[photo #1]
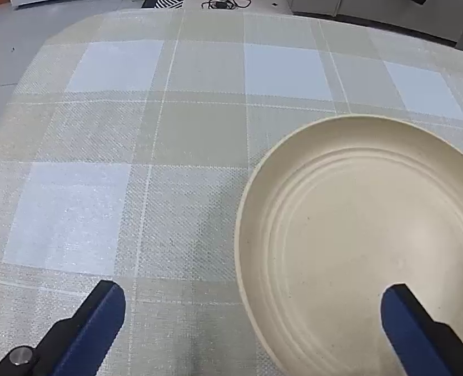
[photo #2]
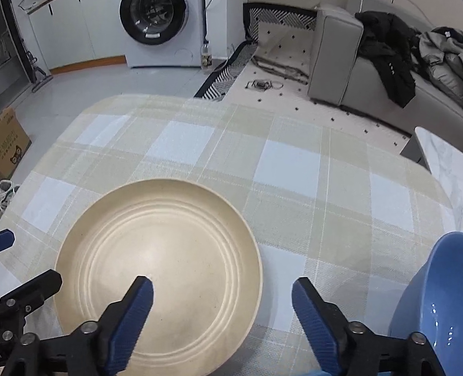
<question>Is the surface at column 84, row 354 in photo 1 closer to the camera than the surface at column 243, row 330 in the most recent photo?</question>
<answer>Yep.</answer>
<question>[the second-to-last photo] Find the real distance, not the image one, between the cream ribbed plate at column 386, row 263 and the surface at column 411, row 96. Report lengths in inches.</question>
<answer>~8.8 in.</answer>
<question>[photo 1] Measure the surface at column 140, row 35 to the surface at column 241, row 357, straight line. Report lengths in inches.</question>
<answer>~14.0 in.</answer>
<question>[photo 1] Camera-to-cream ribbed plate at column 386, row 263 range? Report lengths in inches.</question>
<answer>~8.6 in.</answer>
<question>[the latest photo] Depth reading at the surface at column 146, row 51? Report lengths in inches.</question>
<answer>~60.1 in.</answer>
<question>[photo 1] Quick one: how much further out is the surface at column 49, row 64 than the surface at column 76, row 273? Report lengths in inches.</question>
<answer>~5.1 in.</answer>
